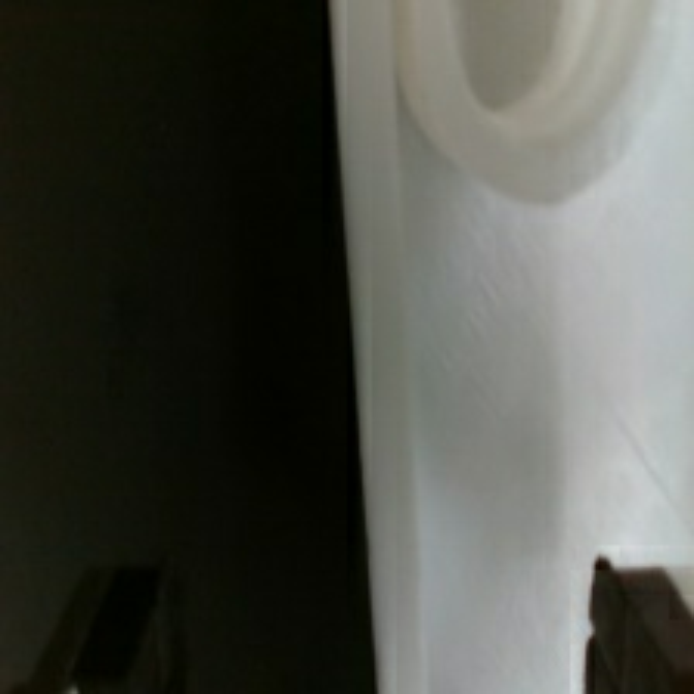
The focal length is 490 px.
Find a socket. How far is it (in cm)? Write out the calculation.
Pixel: (512, 79)
Endpoints: (407, 102), (652, 102)
Size in the image = 652 - 407 = 245 px
Physical size ~ 4.4 cm
Distance = focal length * physical size / size in the image = 490 * 4.4 / 245 = 8.8 cm
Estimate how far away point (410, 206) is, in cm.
8.4
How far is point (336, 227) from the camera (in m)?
0.076
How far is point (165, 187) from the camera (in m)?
0.085
